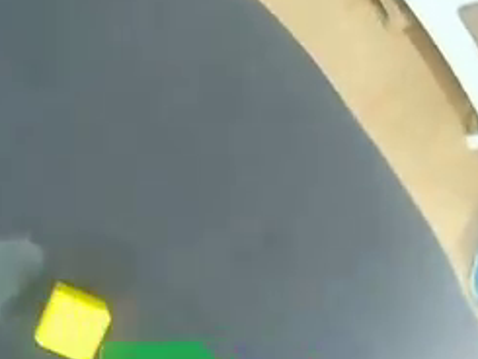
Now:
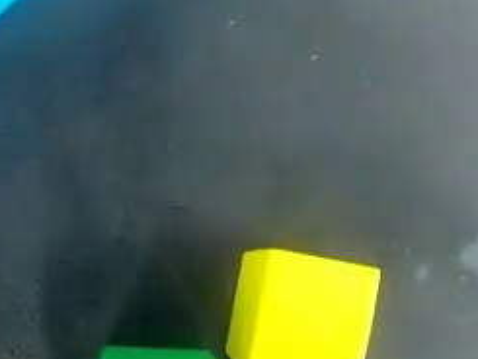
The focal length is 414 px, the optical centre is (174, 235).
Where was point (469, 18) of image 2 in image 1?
out of view
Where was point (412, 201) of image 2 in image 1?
out of view
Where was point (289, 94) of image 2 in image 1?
out of view
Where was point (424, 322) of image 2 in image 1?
out of view
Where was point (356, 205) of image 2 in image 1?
out of view
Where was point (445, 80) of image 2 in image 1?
out of view
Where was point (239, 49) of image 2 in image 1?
out of view
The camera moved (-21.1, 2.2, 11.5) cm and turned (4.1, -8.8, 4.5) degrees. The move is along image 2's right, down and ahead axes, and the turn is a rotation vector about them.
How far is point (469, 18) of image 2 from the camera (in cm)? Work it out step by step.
Same point in image 1: out of view, so can't triangulate
Depth by eye ≈ 12.3 cm
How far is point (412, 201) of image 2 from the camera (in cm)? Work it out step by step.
Same point in image 1: out of view, so can't triangulate
Depth by eye ≈ 11.6 cm
